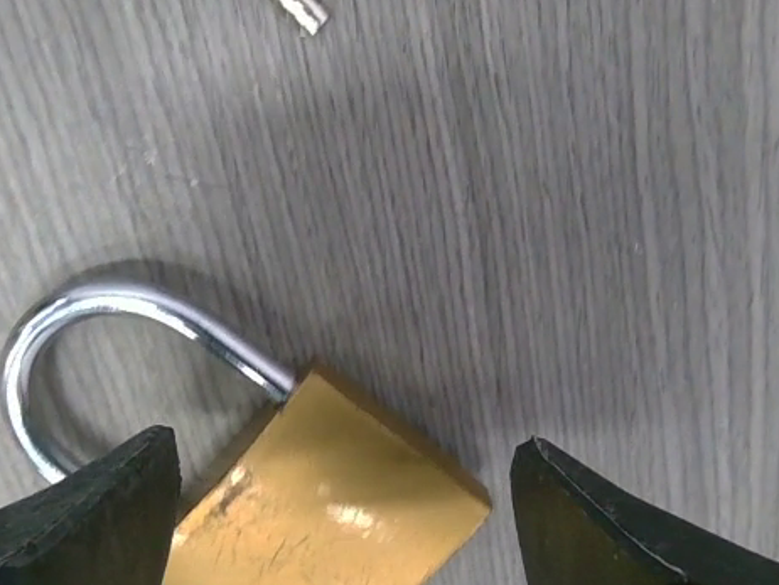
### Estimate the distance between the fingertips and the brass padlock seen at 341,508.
about 0.013 m

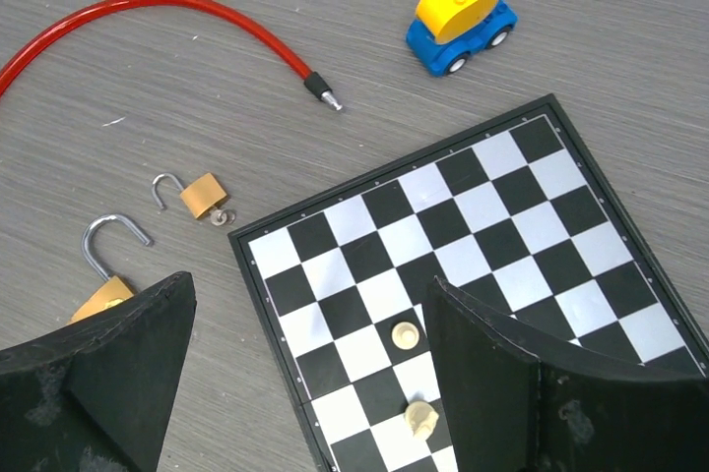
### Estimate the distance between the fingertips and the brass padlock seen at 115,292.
about 0.299 m

